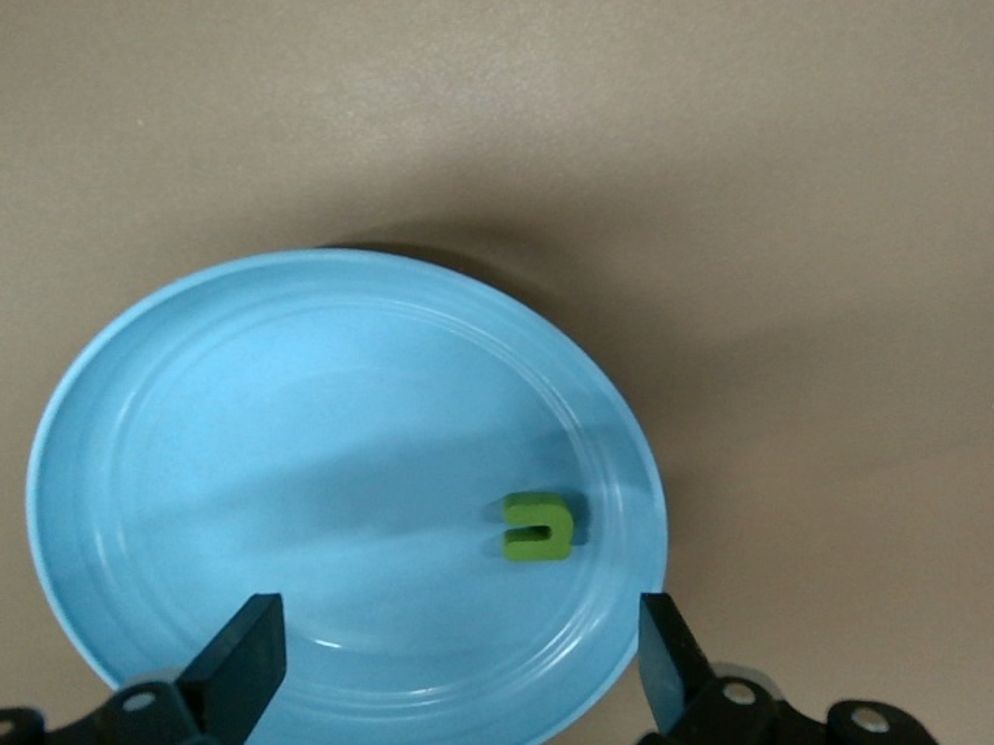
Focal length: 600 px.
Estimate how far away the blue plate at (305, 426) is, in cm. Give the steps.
Actual size ≈ 18.8 cm
Edges: (28, 497), (662, 497)
Size in the image = 662 - 28 = 634 px
Distance = focal length · actual size / size in the image = 600 · 18.8 / 634 = 17.8 cm
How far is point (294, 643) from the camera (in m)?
0.22
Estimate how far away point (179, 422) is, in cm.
19.2
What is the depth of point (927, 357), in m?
0.20
